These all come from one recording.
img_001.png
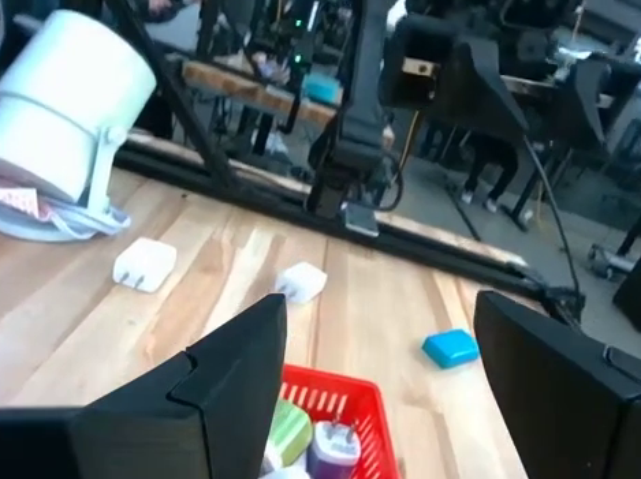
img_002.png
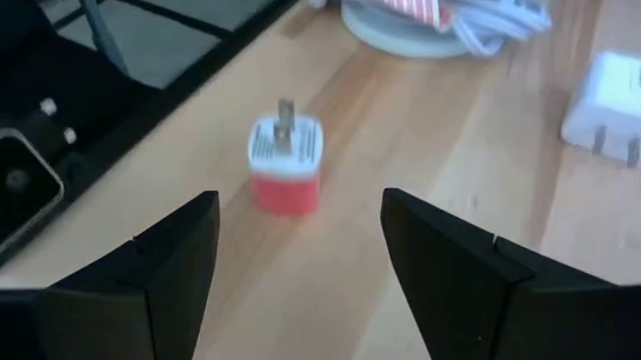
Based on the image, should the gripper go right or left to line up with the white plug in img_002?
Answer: right
